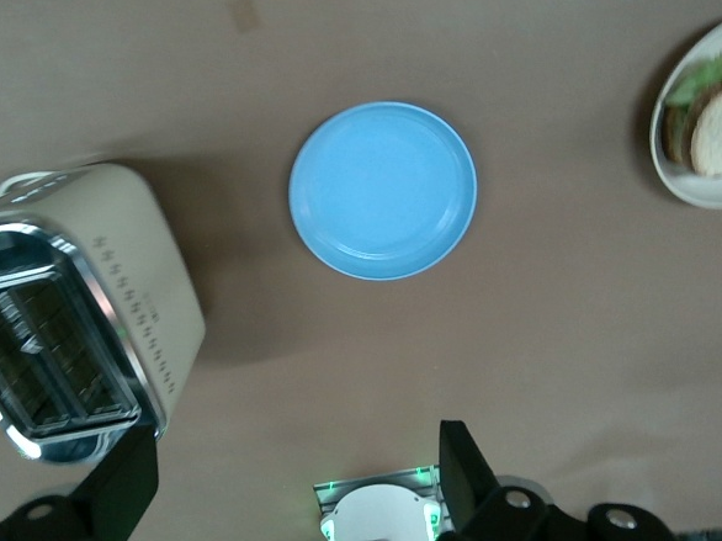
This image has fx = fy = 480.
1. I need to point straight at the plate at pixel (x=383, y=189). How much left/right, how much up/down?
You'd go 2.6 inches right and 3.8 inches up.
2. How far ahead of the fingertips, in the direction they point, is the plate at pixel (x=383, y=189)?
Roughly 14.5 inches ahead of the tips.
